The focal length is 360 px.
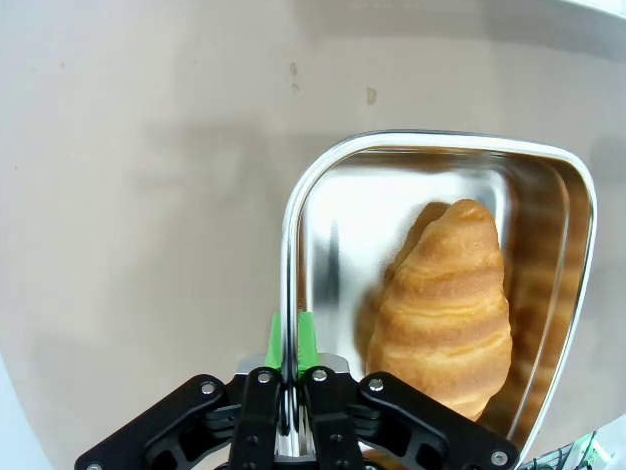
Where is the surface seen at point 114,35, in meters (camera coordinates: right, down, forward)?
(-0.154, -0.156, 0.223)

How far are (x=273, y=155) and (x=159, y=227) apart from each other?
0.100m

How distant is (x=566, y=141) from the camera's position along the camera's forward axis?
26.3 centimetres

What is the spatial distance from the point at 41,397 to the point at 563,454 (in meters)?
0.917

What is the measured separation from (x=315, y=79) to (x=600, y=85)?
285 millimetres

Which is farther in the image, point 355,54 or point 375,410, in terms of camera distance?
point 355,54

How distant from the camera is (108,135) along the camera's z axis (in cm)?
23.7

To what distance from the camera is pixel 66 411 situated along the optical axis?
10.87 inches

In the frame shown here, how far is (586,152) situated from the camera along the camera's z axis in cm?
26.6

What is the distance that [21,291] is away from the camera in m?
0.252

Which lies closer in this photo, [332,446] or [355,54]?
[332,446]

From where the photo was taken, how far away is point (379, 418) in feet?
0.314

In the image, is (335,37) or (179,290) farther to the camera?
(179,290)

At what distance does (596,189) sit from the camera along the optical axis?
10.81 inches

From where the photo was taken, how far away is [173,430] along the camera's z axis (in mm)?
84

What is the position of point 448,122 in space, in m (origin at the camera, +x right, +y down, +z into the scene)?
(0.103, -0.085, 0.253)

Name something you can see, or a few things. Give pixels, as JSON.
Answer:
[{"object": "bread", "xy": [444, 309]}]

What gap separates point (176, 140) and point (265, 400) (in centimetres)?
20.6
